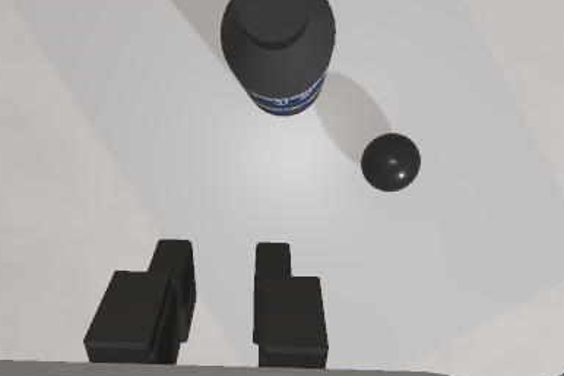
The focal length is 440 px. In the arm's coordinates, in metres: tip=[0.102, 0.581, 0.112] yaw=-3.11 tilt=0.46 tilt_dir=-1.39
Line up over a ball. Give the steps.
Ball: pixel (390, 163)
Spot straight below the gripper: (265, 213)
Error right in the picture ≈ 0.083 m
Error up in the picture ≈ 0.039 m
Picture right, in the arm's axes = (cos(yaw), sin(yaw)) = (cos(-3.11), sin(-3.11)) = (-1.000, -0.032)
Picture up, in the arm's axes = (-sin(yaw), cos(yaw)) = (0.032, -1.000)
Move = error right × picture right + error up × picture up = 0.083 × (-1.000, -0.032) + 0.039 × (0.032, -1.000) = (-0.082, -0.042) m
New position = tip + move = (0.102, 0.581) + (-0.082, -0.042) = (0.020, 0.539) m
Length of the move = √((-0.082)² + (-0.042)²) = 0.092 m
Lined up before the move (within 0.02 m)? 0.092 ≥ 0.02, so no
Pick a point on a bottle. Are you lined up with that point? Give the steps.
Bottle: pixel (275, 29)
Spot straight below the gripper: (265, 213)
Error right in the picture ≈ 0.012 m
Error up in the picture ≈ 0.090 m
Picture right, in the arm's axes = (cos(yaw), sin(yaw)) = (cos(-3.11), sin(-3.11)) = (-1.000, -0.032)
Picture up, in the arm's axes = (-sin(yaw), cos(yaw)) = (0.032, -1.000)
Move = error right × picture right + error up × picture up = 0.012 × (-1.000, -0.032) + 0.090 × (0.032, -1.000) = (-0.009, -0.090) m
New position = tip + move = (0.102, 0.581) + (-0.009, -0.090) = (0.093, 0.491) m
Length of the move = √((-0.009)² + (-0.090)²) = 0.090 m
Lined up (within 0.02 m)? 0.090 ≥ 0.02, so no
